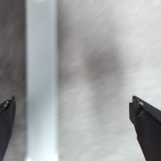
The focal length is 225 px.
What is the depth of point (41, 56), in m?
0.16
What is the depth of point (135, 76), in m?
0.19
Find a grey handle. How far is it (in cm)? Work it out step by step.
Pixel: (41, 59)
Edges: (26, 58), (56, 58)
Size in pixels = 56 − 26 = 30 px
Real size ≈ 2.2 cm
Distance from the camera = focal length × real size / size in pixels = 225 × 2.2 / 30 = 16.5 cm
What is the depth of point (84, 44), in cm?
17.2
